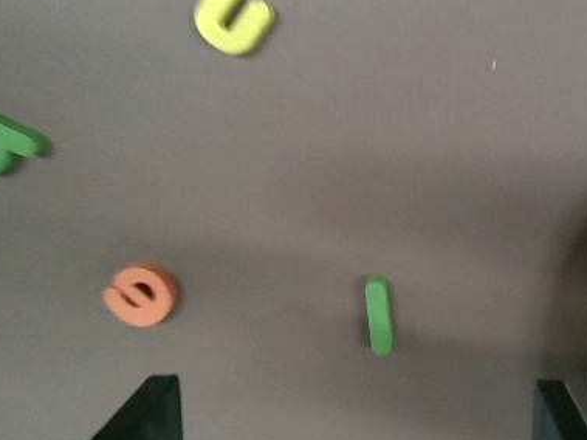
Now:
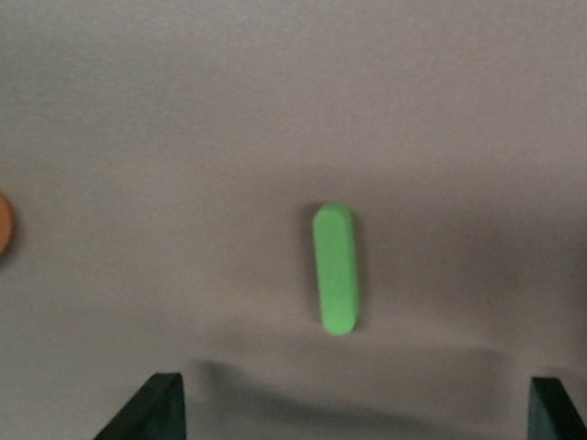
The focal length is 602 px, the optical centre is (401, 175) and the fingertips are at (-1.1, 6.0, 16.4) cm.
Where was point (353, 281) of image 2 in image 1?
[390, 322]
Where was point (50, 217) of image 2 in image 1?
[202, 289]
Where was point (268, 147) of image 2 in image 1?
[337, 244]
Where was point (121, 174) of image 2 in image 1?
[246, 261]
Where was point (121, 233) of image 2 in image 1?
[246, 296]
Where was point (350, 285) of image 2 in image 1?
[388, 325]
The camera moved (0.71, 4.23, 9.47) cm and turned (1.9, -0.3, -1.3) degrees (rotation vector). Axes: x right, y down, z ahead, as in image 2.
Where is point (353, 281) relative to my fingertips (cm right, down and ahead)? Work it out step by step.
Same point in image 1: (390, 322)
Lens distortion: small
Corrected for the turn = (390, 322) rotated by (-1.9, 0.3, 1.3) degrees = (389, 343)
Shift in y = 343 − 281 = 62 px
Pixels from centre = 343 − 175 = 168 px
Depth = (focal length × move down − pixels from centre × move ahead) ÷ shift = (602 × 4.23 − 168 × 9.47) ÷ 62 = (2546.46 − 1590.96) ÷ 62 = 955.5 ÷ 62 = 15.4 cm
Right of the camera = (x − centre x) × depth ÷ focal length = (353 − 401) × 15.4 ÷ 602 = -1.2 cm
Down from the camera = (y − centre y) × depth ÷ focal length = (281 − 175) × 15.4 ÷ 602 = 2.7 cm
From the fingertips = (right, down, depth) − fingertips = (-1.2, 2.7, 15.4) − (-1.1, 6.0, 16.4) = (-0.1, -3.3, -1.0) cm
Between the fingers? no
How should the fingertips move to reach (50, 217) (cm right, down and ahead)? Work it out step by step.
Same point in image 1: (202, 289)
Lens distortion: small
Corrected for the turn = (202, 289) rotated by (-1.9, 0.3, 1.3) degrees = (201, 305)
Shift in x = 201 − 50 = 151 px
Pixels from centre = 201 − 401 = -200 px
Depth = (focal length × move right − pixels from centre × move ahead) ÷ shift = (602 × 0.71 − (-200) × 9.47) ÷ 151 = (427.42 − (-1894)) ÷ 151 = 2321.42 ÷ 151 = 15.4 cm
Right of the camera = (x − centre x) × depth ÷ focal length = (50 − 401) × 15.4 ÷ 602 = -9.0 cm
Down from the camera = (y − centre y) × depth ÷ focal length = (217 − 175) × 15.4 ÷ 602 = 1.1 cm
From the fingertips = (right, down, depth) − fingertips = (-9.0, 1.1, 15.4) − (-1.1, 6.0, 16.4) = (-7.9, -4.9, -1.0) cm
Between the fingers? no
